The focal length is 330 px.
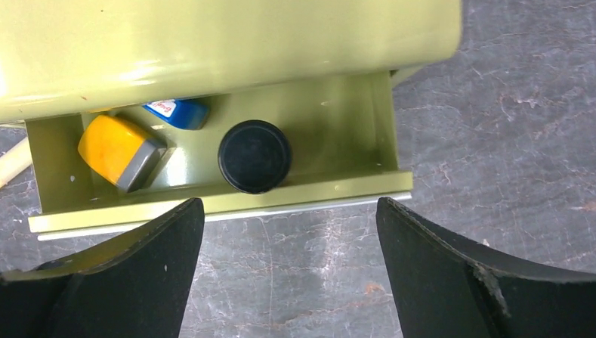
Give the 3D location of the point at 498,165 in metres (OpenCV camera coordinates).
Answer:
(0.204, -0.004, 0.332)

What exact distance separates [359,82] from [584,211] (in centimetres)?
27.9

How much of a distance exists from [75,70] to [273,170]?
0.108m

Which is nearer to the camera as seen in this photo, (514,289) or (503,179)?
(514,289)

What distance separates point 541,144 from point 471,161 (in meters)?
0.072

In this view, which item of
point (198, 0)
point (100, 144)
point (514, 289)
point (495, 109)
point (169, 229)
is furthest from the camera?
point (495, 109)

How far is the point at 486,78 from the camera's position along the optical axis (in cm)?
32.7

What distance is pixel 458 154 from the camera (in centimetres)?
33.2

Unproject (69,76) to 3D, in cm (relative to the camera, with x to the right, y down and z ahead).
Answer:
(-11.0, -4.4, 15.4)

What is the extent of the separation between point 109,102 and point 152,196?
0.088 meters

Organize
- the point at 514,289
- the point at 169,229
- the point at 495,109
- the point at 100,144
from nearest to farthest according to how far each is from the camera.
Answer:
the point at 514,289 < the point at 169,229 < the point at 100,144 < the point at 495,109

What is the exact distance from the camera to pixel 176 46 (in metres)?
0.151

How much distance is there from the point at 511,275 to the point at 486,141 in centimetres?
31.2

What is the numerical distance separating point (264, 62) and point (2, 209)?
0.372m

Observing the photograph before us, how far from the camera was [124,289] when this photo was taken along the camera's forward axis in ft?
0.258

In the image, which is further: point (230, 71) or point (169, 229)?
point (230, 71)

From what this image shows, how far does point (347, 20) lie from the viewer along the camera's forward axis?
5.89 inches

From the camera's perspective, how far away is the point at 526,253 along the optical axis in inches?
13.30

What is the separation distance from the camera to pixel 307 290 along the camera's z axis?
34.5cm

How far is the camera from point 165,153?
10.09 inches

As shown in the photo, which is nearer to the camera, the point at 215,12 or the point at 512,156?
the point at 215,12

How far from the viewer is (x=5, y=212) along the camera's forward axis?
34.6 centimetres

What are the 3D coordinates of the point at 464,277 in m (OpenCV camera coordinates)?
(0.037, 0.024, 0.073)
